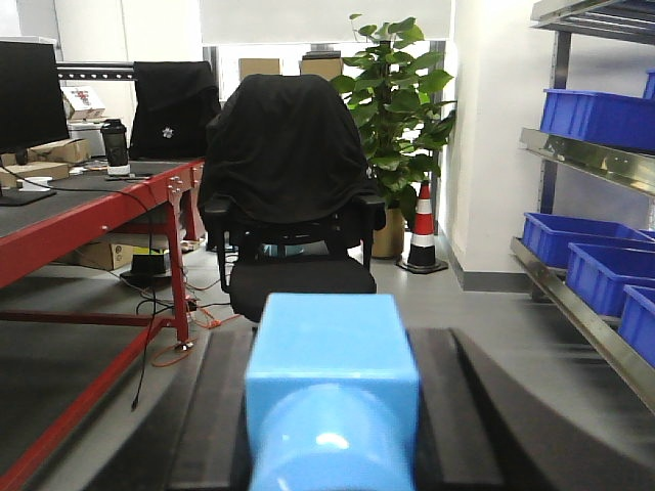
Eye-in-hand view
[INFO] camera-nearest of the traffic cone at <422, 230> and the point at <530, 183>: the point at <530, 183>
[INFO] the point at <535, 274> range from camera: 208 cm
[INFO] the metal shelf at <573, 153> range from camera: 178 cm
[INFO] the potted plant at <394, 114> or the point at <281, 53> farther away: the point at <281, 53>
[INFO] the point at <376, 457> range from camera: 7 cm
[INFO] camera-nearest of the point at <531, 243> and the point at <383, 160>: the point at <531, 243>
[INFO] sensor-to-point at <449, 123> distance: 282 cm
